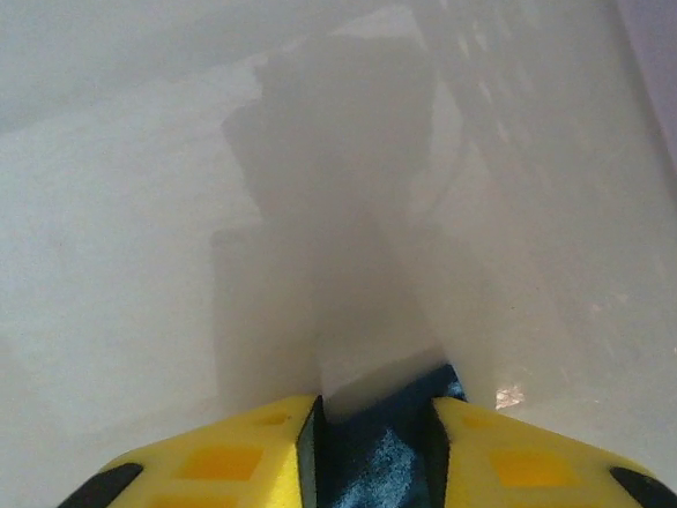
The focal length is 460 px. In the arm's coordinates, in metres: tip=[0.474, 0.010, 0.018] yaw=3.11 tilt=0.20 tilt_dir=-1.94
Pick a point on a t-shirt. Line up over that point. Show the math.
T-shirt: at (374, 468)
Spot straight below the gripper: (374, 417)
Gap right in the image ~ -0.001 m
Gap up in the image ~ -0.010 m
Image right, in the arm's axes = (cos(yaw), sin(yaw)) = (cos(3.11), sin(3.11)) = (-1.000, 0.032)
Image up, in the arm's axes = (-sin(yaw), cos(yaw)) = (-0.032, -1.000)
Move = gap right * image right + gap up * image up = -0.001 * (-1.000, 0.032) + (-0.010) * (-0.032, -1.000) = (0.001, 0.010) m
Goal = tip + move = (0.474, 0.010) + (0.001, 0.010) = (0.475, 0.020) m
Length of the move = sqrt(0.001**2 + 0.010**2) = 0.010 m
Already lined up (within 0.02 m)? 0.010 < 0.02, so yes
